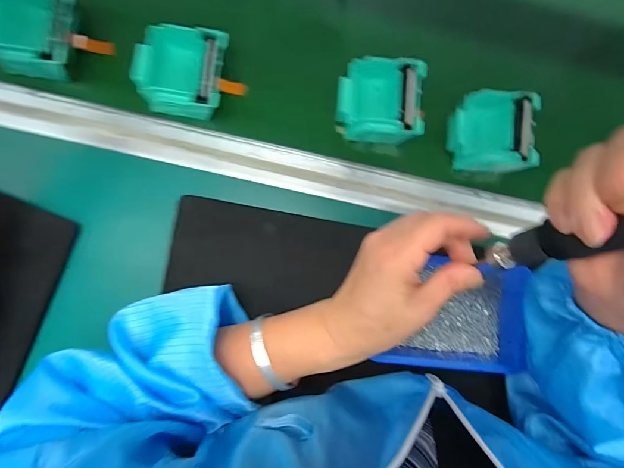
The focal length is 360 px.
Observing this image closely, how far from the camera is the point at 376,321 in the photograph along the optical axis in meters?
0.245

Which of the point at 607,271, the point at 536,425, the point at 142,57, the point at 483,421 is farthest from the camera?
the point at 142,57

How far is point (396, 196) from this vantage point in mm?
370

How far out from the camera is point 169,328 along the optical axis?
28.3 centimetres

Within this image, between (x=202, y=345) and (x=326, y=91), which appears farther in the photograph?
(x=326, y=91)

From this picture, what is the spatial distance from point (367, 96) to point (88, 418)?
1.161 feet

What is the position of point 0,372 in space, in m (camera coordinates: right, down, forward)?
(-0.298, 0.136, 0.381)

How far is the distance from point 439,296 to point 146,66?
34.1cm

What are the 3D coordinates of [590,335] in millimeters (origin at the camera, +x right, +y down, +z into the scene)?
(172, 62, 199)

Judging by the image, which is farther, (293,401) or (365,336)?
(293,401)

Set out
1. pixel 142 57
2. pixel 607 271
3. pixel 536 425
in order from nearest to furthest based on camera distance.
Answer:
pixel 607 271
pixel 536 425
pixel 142 57

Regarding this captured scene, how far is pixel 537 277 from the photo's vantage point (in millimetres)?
253

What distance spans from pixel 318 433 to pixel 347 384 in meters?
0.079

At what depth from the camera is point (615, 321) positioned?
0.600 ft

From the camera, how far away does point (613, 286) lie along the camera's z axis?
17.4cm

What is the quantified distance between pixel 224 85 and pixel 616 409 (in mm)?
405

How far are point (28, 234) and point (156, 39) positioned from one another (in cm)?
22.0

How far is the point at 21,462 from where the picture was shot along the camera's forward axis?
0.676 feet

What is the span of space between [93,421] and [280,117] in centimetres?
31.8

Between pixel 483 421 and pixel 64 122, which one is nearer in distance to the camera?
pixel 483 421

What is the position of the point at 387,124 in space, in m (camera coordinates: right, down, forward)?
(0.077, -0.107, 0.355)

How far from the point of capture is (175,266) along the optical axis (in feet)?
1.194

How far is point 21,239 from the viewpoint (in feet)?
1.224
